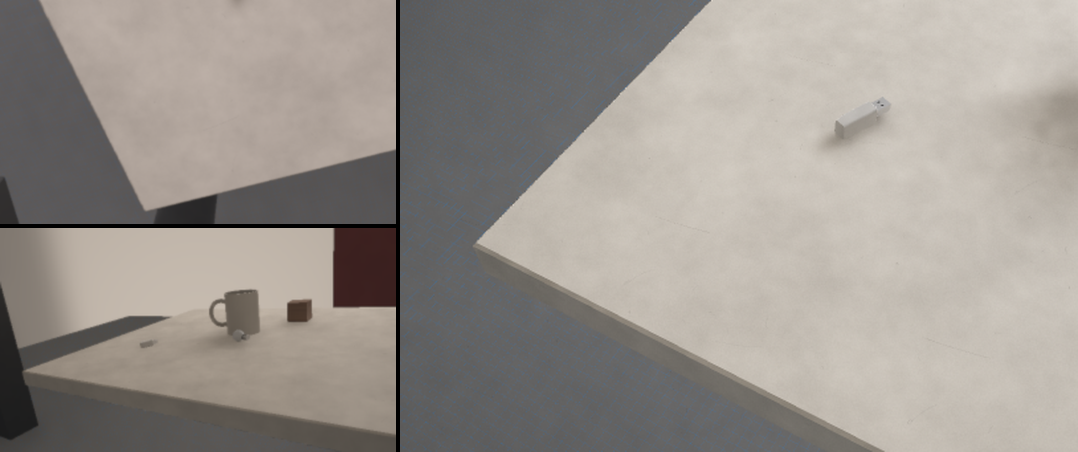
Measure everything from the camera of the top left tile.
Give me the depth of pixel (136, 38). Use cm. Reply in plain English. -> The distance between the lens and pixel (136, 38) is 40.9 centimetres.
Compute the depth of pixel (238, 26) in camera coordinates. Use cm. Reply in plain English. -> The distance from the camera to pixel (238, 26) is 39.6 centimetres.
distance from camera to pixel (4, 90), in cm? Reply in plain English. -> Pixel (4, 90) has a depth from the camera of 145.9 centimetres.
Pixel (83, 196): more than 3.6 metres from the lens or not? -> No
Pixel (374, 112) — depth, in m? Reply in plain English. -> Pixel (374, 112) appears at a camera distance of 0.416 metres.
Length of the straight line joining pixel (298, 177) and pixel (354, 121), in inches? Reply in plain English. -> Pixel (298, 177) and pixel (354, 121) are 43.4 inches apart.
